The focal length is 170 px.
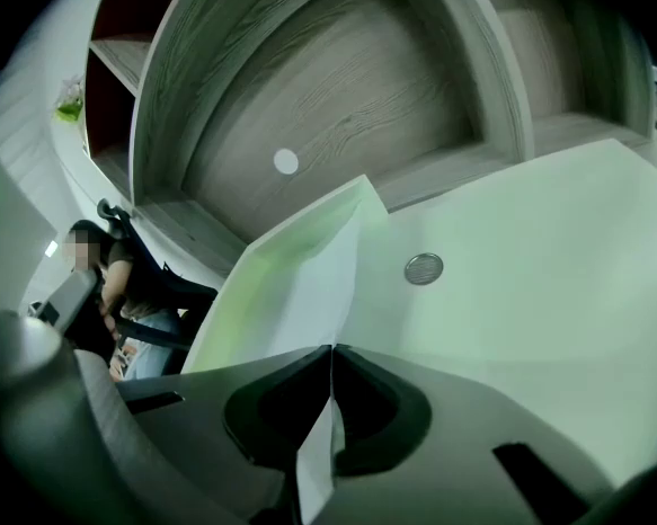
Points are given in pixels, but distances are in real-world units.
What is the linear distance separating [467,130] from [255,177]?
39.7cm

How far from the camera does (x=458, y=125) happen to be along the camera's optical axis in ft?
0.56

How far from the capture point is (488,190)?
0.365 feet

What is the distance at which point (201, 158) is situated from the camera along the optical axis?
0.30 m

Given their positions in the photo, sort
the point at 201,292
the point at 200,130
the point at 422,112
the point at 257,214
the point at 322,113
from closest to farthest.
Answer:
1. the point at 422,112
2. the point at 322,113
3. the point at 200,130
4. the point at 257,214
5. the point at 201,292

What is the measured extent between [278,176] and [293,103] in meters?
0.14

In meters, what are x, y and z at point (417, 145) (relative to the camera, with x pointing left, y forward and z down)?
(-0.139, 0.215, -0.184)

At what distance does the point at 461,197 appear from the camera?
13.0 cm

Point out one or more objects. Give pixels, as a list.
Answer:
- round metal snap (424, 269)
- sheet (301, 277)
- folder (538, 259)

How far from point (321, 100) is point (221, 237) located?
43.6 cm

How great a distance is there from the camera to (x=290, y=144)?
0.26 metres

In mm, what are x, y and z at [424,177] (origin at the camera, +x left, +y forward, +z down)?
(-126, 191, -112)

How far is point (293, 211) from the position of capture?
0.38 metres

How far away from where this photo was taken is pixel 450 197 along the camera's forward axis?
13.9 cm

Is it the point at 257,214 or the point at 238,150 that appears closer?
the point at 238,150

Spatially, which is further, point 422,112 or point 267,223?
point 267,223

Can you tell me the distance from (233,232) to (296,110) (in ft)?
1.30

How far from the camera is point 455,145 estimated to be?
186 mm
